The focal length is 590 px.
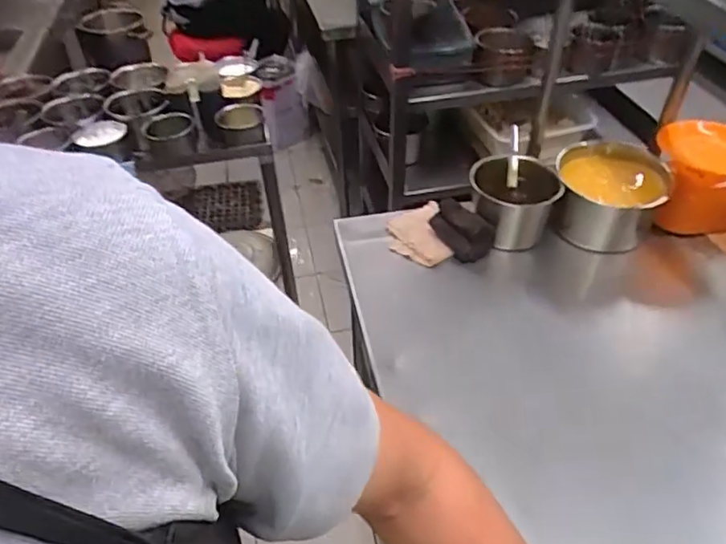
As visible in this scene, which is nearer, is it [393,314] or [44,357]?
[44,357]

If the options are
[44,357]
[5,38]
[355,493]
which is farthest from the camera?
[5,38]

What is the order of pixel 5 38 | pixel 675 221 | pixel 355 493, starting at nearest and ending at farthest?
pixel 355 493, pixel 675 221, pixel 5 38

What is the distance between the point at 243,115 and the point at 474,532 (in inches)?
51.32

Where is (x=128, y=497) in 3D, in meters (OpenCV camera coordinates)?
(-0.074, 0.071, 0.187)

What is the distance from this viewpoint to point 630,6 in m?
1.682

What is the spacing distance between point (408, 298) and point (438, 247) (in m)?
0.109

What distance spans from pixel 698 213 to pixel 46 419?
117.0 cm

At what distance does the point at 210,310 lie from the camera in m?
0.204

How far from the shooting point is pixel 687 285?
106.4 centimetres

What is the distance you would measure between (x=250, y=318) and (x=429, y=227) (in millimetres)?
931

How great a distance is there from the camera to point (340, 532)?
152.7cm

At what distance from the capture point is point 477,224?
1.068 m

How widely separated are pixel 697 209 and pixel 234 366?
3.558 ft

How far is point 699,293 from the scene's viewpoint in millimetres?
1056

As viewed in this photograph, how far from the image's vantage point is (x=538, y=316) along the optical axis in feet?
3.324

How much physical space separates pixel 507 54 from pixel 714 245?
802 millimetres

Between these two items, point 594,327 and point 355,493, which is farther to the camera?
point 594,327

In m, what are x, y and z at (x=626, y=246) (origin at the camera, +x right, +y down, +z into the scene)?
(0.479, -0.046, 1.075)

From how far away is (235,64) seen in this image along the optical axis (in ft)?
5.840

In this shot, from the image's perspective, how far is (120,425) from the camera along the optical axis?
17.9 centimetres

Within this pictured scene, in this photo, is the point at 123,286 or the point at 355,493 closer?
the point at 123,286

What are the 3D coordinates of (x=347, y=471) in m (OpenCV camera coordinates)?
(-0.008, 0.104, 0.308)
